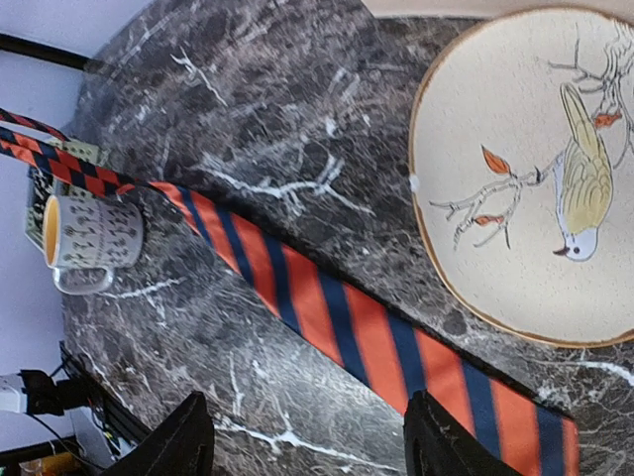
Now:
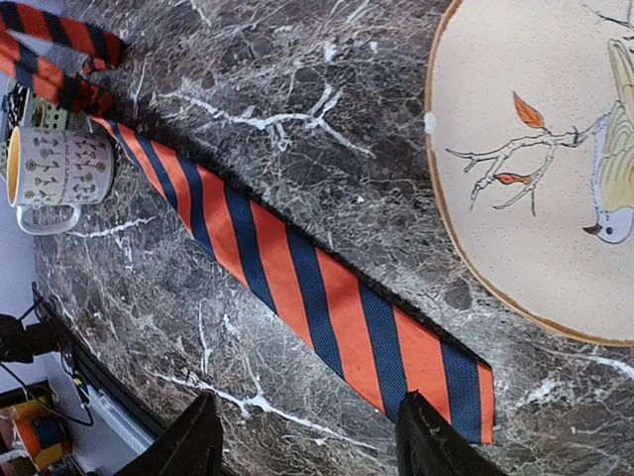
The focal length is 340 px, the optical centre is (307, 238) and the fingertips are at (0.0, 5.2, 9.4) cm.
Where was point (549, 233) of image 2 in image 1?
[523, 260]
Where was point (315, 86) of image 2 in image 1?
[320, 157]
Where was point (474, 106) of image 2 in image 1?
[450, 163]
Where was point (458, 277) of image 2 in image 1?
[452, 308]
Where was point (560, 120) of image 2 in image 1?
[523, 163]
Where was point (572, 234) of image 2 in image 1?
[544, 258]
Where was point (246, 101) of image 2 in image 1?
[262, 173]
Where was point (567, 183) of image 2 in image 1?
[534, 217]
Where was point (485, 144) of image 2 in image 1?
[462, 193]
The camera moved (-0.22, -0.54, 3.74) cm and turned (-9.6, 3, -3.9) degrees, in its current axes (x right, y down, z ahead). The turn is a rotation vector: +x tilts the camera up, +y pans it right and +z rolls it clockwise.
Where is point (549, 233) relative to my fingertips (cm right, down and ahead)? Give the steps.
In image 1: (523, 260)
Lens distortion: too large to triangulate
Estimated depth ≈ 13.4 cm
Right of the camera ≈ 11.5 cm
Down from the camera ≈ -0.2 cm
Offset = (right, down, depth) − fingertips = (11.5, -0.2, 13.4) − (0.0, 5.2, 9.4) = (11.5, -5.4, 4.0) cm
Between the fingers? no
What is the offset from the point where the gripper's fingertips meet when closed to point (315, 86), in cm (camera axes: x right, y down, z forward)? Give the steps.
In image 1: (320, 157)
Lens distortion: small
Without the rotation = (320, 157) rotated by (9.6, -3, 3.9) degrees = (310, 94)
Shift in y = 94 − 86 = 8 px, too small to triangulate
Estimated depth ≈ 20.6 cm
Right of the camera ≈ 0.5 cm
Down from the camera ≈ -9.9 cm
Offset = (right, down, depth) − fingertips = (0.5, -9.9, 20.6) − (0.0, 5.2, 9.4) = (0.5, -15.1, 11.2) cm
Between the fingers? no
